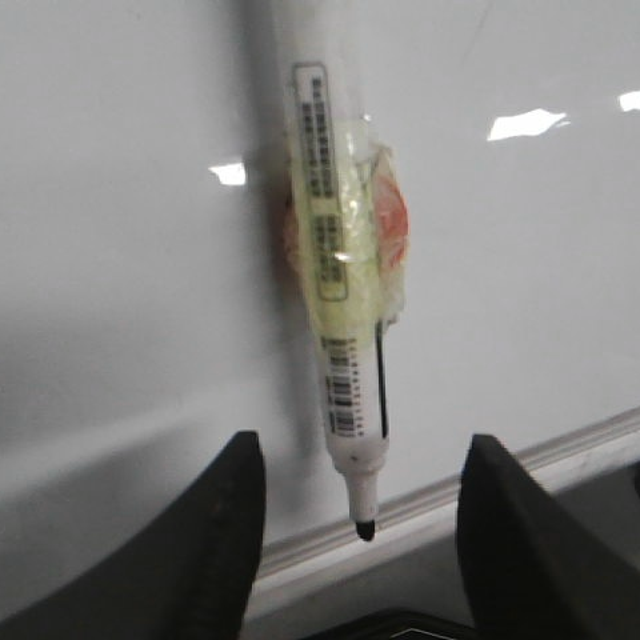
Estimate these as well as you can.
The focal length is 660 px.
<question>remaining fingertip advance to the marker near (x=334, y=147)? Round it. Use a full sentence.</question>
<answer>The approach depth from the fingertips to the marker is about 3 cm.</answer>
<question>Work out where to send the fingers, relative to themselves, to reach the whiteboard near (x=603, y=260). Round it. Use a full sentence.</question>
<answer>The move that takes the tool tip to the whiteboard, in its own frame, is 7 cm to the right, 1 cm up and 9 cm forward.</answer>
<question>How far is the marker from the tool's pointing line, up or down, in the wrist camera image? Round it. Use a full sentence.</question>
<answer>Seen from the wrist camera, the marker sits off the gripper axis vertically, at 5 cm up.</answer>
